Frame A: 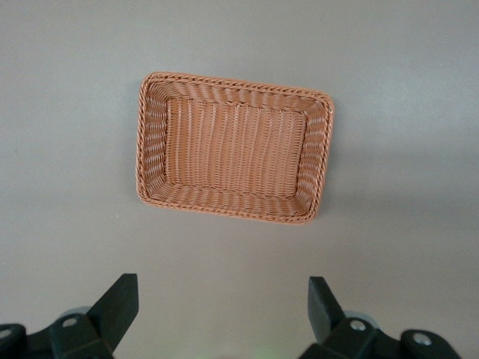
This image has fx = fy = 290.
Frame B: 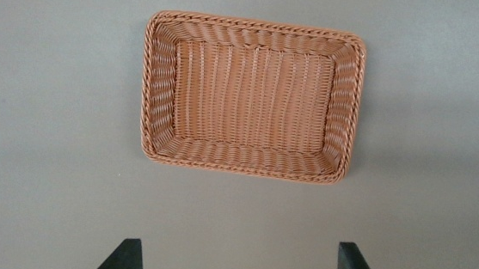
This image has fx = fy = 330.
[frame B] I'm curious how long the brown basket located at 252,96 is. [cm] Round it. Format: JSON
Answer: {"estimate_cm": 34}
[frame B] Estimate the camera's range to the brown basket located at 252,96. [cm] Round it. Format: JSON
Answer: {"estimate_cm": 59}
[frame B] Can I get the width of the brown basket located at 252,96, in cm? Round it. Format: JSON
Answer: {"estimate_cm": 24}
